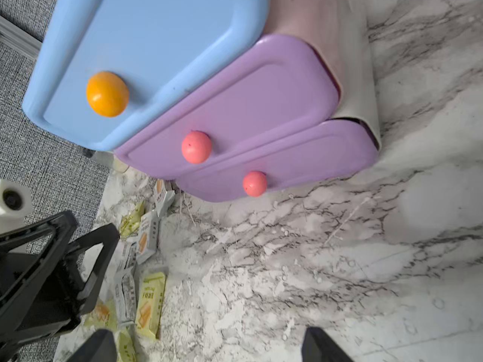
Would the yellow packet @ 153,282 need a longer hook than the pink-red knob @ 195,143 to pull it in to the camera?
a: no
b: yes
b
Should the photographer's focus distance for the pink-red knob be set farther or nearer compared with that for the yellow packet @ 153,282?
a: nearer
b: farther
a
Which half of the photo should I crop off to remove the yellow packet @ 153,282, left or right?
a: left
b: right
a
